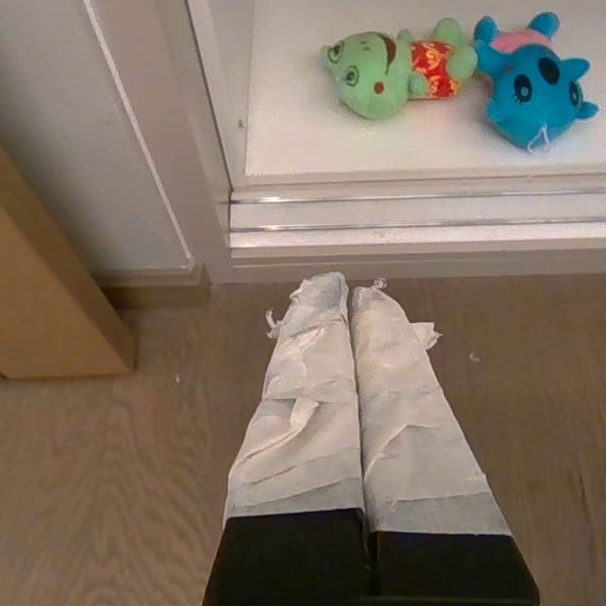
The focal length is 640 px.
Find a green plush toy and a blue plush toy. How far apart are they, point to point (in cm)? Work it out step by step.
Green plush toy: pixel (387, 75), depth ~ 77.3 cm
Blue plush toy: pixel (536, 104), depth ~ 74.3 cm
Gap across the image ~ 17.7 cm
Depth gap = 77.3 - 74.3 = 3.0 cm
Total distance = sqrt(gap across the image**2 + depth gap**2) = sqrt(17.7**2 + 3.0**2) = 18.0 cm
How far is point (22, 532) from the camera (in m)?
0.735
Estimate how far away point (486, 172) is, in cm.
80.3
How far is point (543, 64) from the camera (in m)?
0.748
